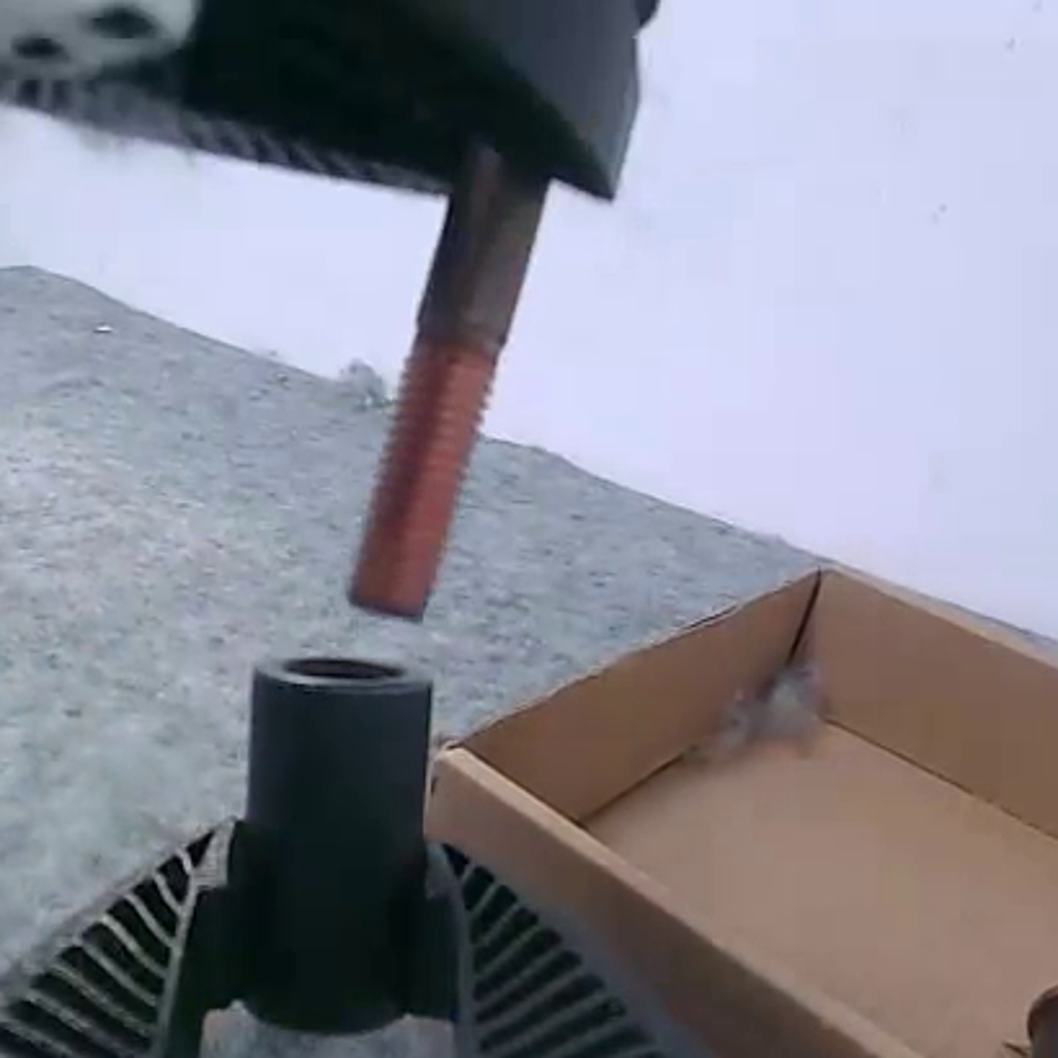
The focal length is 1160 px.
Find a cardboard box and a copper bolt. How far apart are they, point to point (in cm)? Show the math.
Cardboard box: pixel (855, 899), depth ~ 25.8 cm
Copper bolt: pixel (494, 215), depth ~ 9.3 cm
Difference across the image ~ 13.2 cm
Depth difference = 25.8 - 9.3 = 16.5 cm
Total distance = sqrt(difference across the image**2 + depth difference**2) = sqrt(13.2**2 + 16.5**2) = 21.1 cm
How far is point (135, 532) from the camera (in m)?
0.385
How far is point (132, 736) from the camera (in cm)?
28.1
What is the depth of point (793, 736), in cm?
31.6
